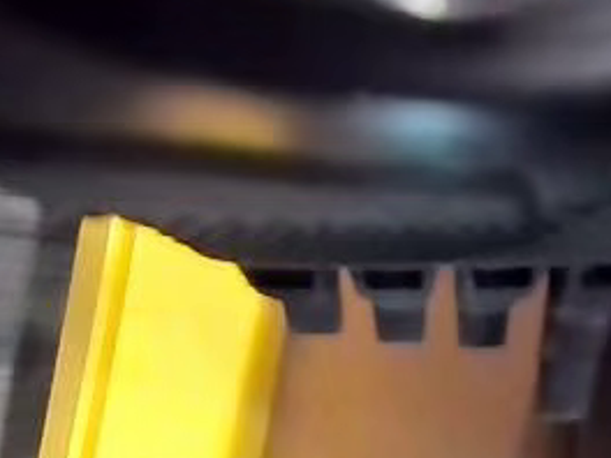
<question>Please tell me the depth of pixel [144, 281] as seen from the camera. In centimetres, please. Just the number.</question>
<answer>64.9</answer>
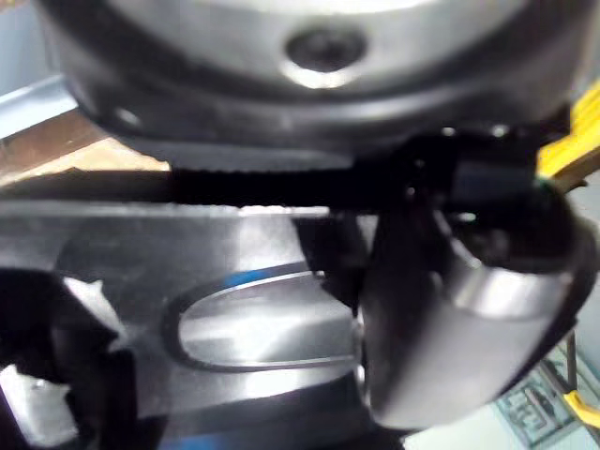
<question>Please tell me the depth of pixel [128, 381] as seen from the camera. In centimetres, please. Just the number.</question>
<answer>9.2</answer>
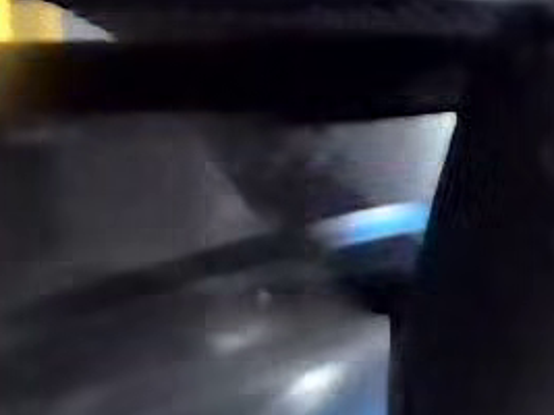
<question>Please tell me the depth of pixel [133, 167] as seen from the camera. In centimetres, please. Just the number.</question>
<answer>7.4</answer>
